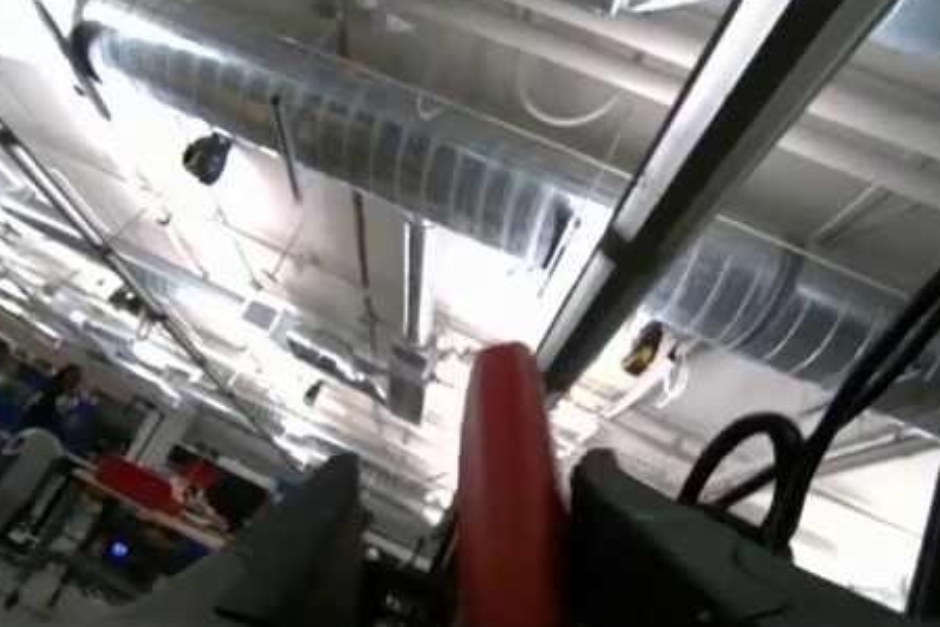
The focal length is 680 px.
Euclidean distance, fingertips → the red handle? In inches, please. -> 0.7 inches
